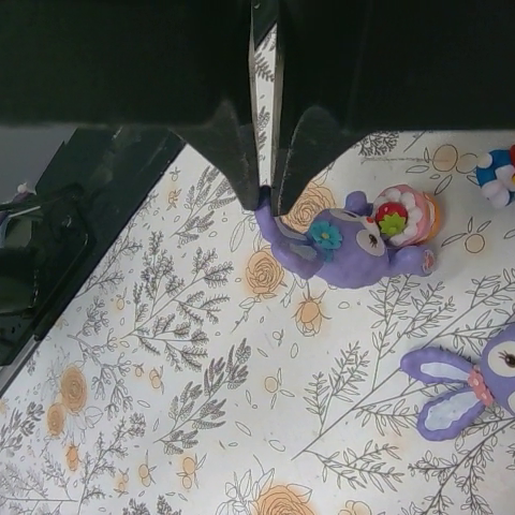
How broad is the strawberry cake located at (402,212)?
2.8 cm
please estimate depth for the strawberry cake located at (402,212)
17.7 cm
